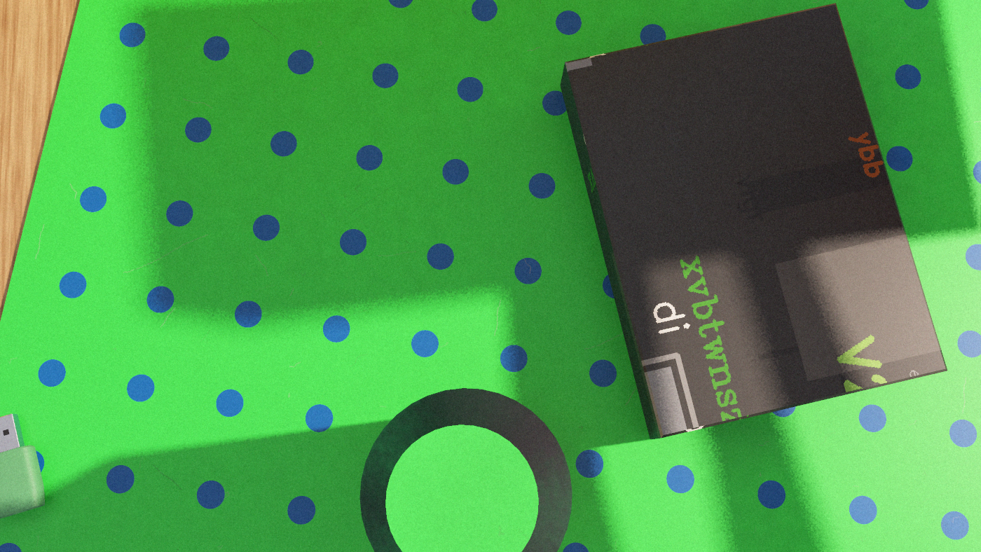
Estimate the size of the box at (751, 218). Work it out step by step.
Real size ≈ 13.1 cm
Endpoints: (704, 31), (798, 405)
Size in pixels = √((798 - 704)² + (405 - 31)²) = 386 px
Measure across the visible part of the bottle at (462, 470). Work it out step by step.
Real size ≈ 4.8 cm
Endpoints: (364, 470), (568, 470)
Size in pixels = 568 - 364 = 204 px
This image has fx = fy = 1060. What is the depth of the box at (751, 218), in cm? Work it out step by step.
Depth = focal length × real size / size in pixels = 1060 × 13.1 / 386 = 36.0 cm
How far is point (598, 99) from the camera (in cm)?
36.3
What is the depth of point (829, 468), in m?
0.37
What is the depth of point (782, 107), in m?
0.36
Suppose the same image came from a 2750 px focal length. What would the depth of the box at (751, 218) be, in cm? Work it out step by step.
Depth = focal length × real size / size in pixels = 2750 × 13.1 / 386 = 93.3 cm
